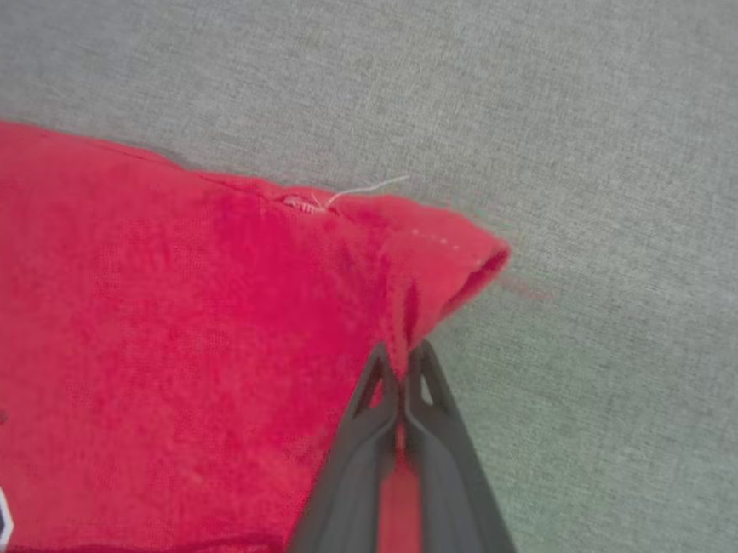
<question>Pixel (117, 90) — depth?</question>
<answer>170 millimeters.</answer>
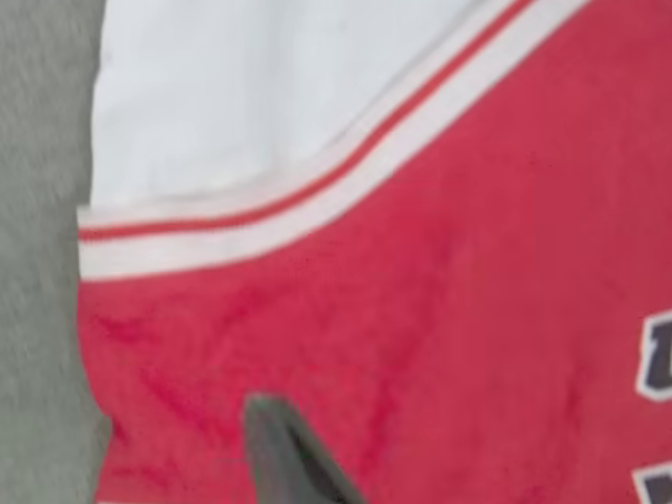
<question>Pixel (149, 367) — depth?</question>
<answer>194 millimeters.</answer>
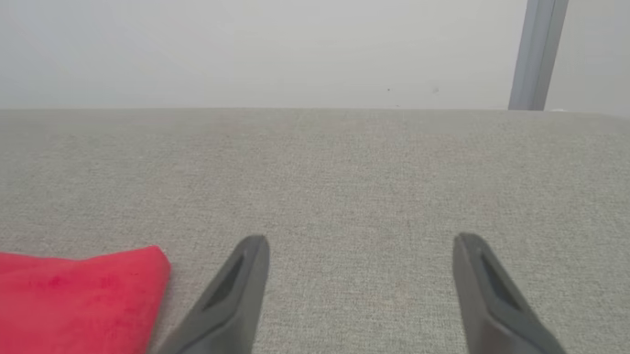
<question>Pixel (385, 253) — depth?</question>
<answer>267 millimeters.</answer>
